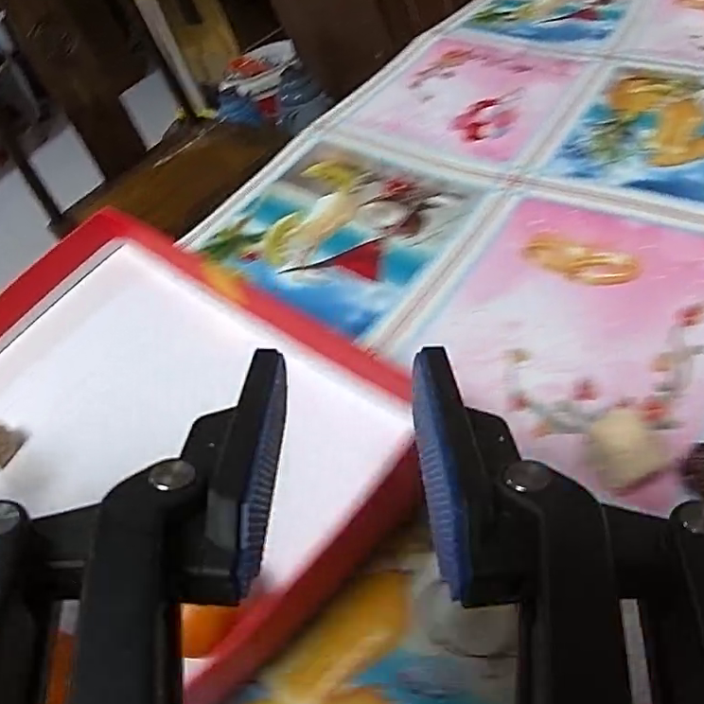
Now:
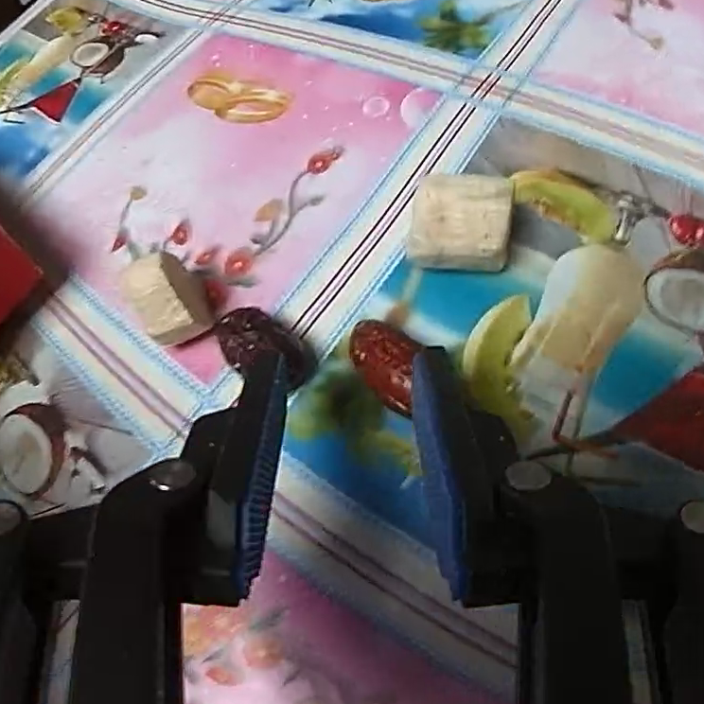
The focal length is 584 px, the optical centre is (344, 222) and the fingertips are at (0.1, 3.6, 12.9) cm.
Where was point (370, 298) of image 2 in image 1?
out of view
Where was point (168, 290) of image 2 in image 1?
[645, 444]
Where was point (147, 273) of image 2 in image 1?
[625, 431]
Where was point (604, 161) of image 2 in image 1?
out of view
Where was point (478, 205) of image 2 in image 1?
out of view
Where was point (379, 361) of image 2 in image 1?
out of view
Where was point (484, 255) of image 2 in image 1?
out of view
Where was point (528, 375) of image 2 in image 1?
out of view
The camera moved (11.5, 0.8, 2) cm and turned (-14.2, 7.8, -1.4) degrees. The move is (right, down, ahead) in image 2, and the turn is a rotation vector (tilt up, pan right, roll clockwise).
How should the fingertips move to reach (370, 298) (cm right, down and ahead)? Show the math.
Same point in image 1: out of view, so can't triangulate
Estimated depth ≈ 16.2 cm
Right of the camera = (x - centre x) × depth / focal length = (370 - 344) × 16.2 / 584 = 0.7 cm
Down from the camera = (y - centre y) × depth / focal length = (298 - 222) × 16.2 / 584 = 2.1 cm
Offset = (right, down, depth) - fingertips = (0.7, 2.1, 16.2) - (0.1, 3.6, 12.9) = (0.6, -1.5, 3.3) cm
Between the fingers? no
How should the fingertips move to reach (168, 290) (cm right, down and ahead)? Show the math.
Same point in image 1: (645, 444)
Lens distortion: too large to triangulate
Estimated depth ≈ 15.0 cm
Right of the camera ≈ -4.7 cm
Down from the camera ≈ 1.8 cm
Offset = (right, down, depth) - fingertips = (-4.7, 1.8, 15.0) - (0.1, 3.6, 12.9) = (-4.8, -1.8, 2.1) cm
Between the fingers? no
